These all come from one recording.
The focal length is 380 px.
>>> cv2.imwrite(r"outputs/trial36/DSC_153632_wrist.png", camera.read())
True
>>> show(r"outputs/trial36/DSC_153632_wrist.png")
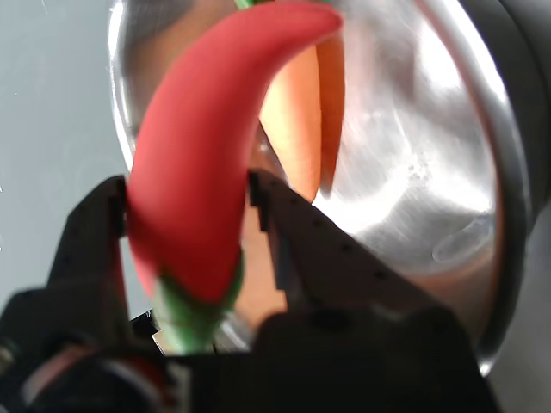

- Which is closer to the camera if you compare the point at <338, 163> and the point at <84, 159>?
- The point at <338, 163>
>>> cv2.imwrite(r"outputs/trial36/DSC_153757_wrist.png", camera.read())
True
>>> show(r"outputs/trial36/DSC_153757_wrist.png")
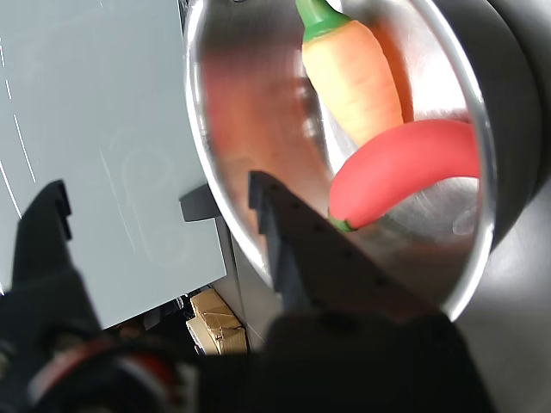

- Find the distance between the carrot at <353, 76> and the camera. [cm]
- About 20.4 cm
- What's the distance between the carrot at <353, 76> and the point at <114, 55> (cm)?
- About 30.7 cm
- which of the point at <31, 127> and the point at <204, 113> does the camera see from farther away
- The point at <31, 127>
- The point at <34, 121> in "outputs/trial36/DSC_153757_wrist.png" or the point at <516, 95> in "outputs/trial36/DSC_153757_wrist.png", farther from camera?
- The point at <34, 121> in "outputs/trial36/DSC_153757_wrist.png"
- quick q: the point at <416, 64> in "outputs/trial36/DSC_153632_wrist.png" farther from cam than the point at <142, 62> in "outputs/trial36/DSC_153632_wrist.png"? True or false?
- False
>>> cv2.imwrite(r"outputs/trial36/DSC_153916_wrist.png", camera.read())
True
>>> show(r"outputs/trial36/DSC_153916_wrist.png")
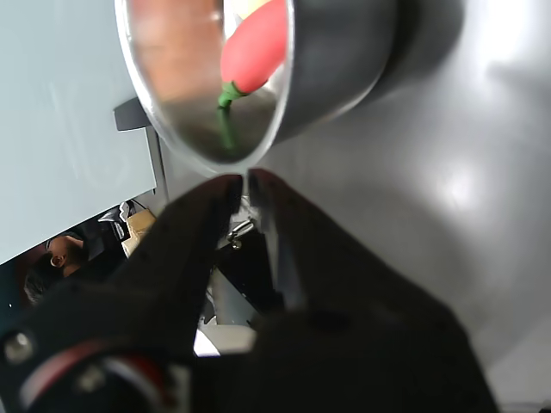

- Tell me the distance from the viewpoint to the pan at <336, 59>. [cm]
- About 15.4 cm
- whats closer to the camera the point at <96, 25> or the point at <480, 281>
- The point at <480, 281>
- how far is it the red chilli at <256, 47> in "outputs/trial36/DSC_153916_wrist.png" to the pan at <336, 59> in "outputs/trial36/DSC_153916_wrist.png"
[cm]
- About 8.5 cm
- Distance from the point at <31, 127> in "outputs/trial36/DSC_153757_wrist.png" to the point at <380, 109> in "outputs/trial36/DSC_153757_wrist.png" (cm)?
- About 37.7 cm
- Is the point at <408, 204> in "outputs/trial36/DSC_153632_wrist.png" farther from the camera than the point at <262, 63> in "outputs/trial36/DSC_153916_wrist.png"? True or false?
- False
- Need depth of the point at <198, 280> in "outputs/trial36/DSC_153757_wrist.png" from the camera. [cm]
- About 60.1 cm
